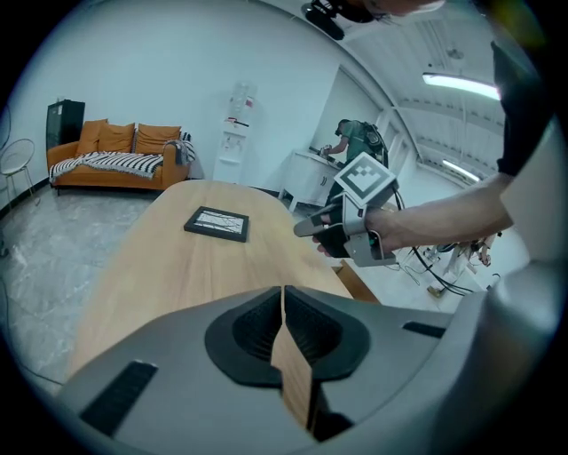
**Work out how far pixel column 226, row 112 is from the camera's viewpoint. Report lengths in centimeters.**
The distance from the camera to pixel column 226, row 112 is 112.5cm.

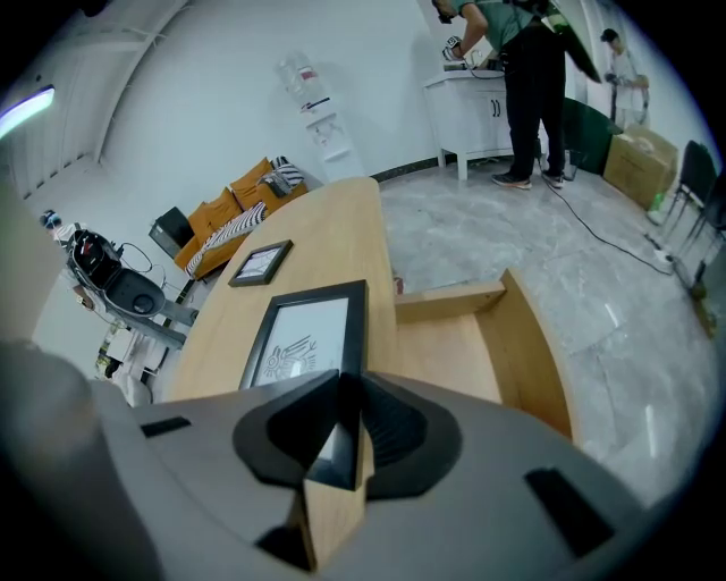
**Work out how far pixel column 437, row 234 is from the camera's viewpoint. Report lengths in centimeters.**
The distance from the camera to pixel column 437, row 234 is 85.0cm.

